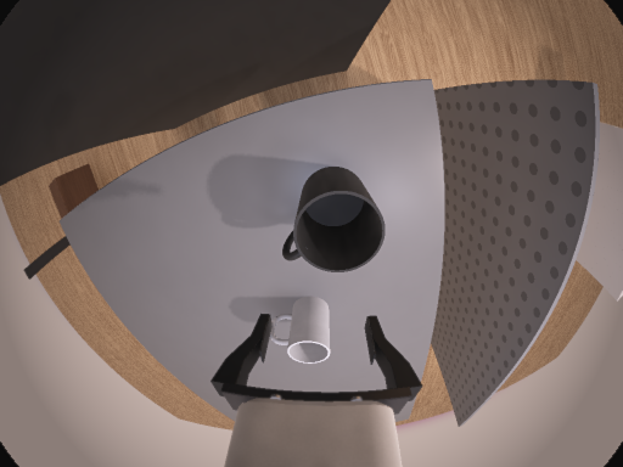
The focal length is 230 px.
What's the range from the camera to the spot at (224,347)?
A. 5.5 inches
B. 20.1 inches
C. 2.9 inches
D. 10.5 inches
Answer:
B
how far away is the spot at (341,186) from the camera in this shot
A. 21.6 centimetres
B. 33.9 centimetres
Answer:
A
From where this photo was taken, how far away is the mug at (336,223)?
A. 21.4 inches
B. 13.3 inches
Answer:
B
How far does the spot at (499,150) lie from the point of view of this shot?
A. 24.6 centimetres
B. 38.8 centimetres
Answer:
B
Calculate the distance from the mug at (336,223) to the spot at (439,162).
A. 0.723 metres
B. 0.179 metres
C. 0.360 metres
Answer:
B
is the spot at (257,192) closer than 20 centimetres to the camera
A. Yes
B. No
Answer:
B
